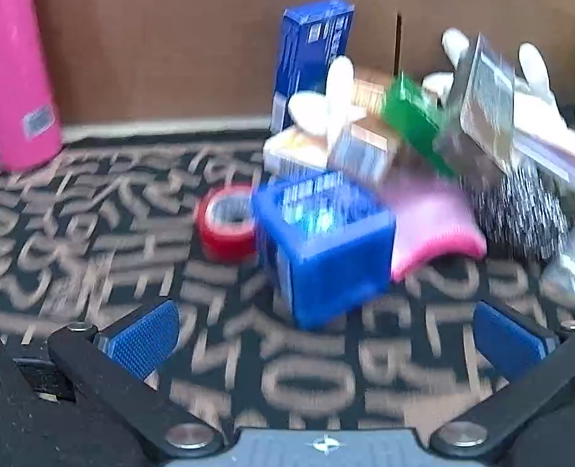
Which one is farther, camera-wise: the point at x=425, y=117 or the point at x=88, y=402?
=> The point at x=425, y=117.
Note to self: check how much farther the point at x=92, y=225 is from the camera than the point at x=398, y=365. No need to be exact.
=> 8 centimetres.
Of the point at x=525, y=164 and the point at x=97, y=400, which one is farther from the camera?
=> The point at x=525, y=164.
